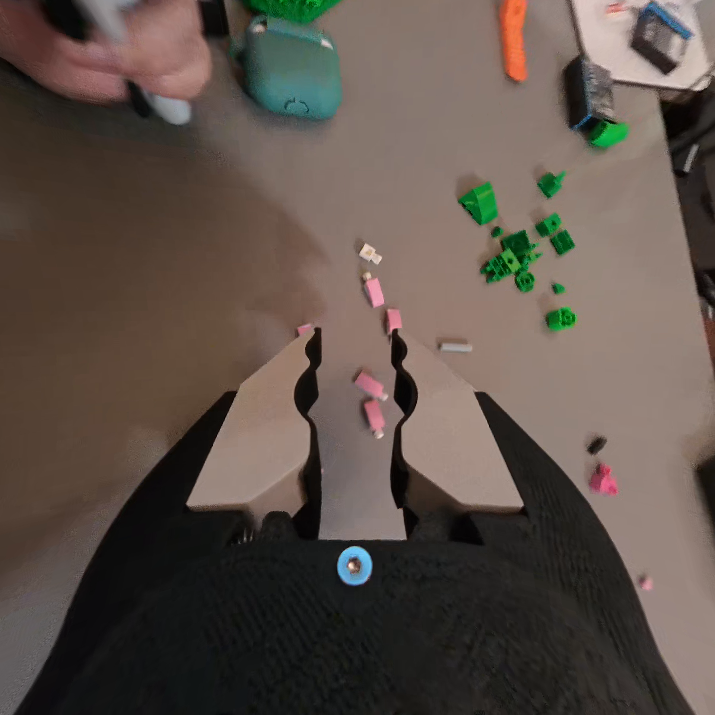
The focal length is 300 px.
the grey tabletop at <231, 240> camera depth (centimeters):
17.6
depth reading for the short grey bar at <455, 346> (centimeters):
20.2
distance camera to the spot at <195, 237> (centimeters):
17.1
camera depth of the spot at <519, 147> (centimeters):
24.0
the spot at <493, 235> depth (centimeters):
22.2
